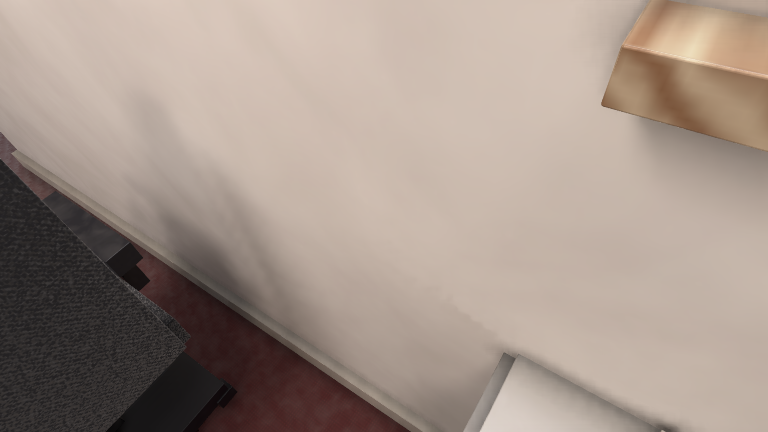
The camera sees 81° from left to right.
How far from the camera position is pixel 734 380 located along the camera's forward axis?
44.4cm

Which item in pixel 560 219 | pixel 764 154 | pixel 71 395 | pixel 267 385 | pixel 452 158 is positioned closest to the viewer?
pixel 764 154

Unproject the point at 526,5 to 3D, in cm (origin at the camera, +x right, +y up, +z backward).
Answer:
(9.9, 14.7, -31.1)

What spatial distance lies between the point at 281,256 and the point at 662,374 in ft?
2.387

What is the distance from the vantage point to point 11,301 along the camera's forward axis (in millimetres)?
612

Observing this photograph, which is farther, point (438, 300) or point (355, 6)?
point (438, 300)

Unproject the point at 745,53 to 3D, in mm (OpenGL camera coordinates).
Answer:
(180, 81, -223)

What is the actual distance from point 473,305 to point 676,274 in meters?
0.289

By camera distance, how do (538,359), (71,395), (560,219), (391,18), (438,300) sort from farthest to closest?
(71,395) → (438,300) → (538,359) → (560,219) → (391,18)

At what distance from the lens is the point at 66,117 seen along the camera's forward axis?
48.23 inches

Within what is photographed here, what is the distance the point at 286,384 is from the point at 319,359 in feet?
0.506

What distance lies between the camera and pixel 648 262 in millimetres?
405

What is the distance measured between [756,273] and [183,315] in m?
1.636

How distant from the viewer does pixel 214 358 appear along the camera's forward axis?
4.869 ft

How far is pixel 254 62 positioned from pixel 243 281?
926 millimetres

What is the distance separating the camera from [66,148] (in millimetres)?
1498

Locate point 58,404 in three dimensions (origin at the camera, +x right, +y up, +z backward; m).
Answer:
(-0.539, -0.312, -0.739)

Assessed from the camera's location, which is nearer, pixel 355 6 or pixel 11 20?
pixel 355 6

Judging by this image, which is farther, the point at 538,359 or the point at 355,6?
the point at 538,359

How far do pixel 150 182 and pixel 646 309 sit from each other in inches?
45.88

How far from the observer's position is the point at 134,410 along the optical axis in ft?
4.177

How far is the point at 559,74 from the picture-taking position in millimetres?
332

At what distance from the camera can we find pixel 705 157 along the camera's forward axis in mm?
312
